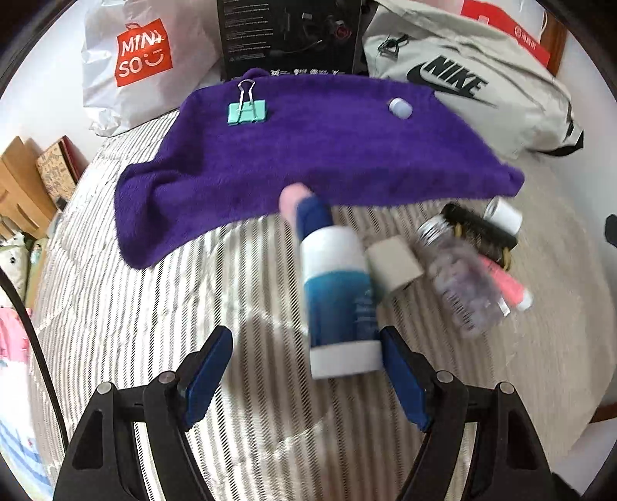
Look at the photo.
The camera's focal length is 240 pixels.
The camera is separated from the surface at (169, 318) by 133 millimeters.
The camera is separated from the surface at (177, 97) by 244 millimeters.
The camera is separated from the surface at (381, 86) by 245 millimeters.
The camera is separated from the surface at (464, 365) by 118 millimeters.
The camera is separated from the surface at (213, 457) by 95 millimeters.
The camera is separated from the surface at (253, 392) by 115 millimeters.
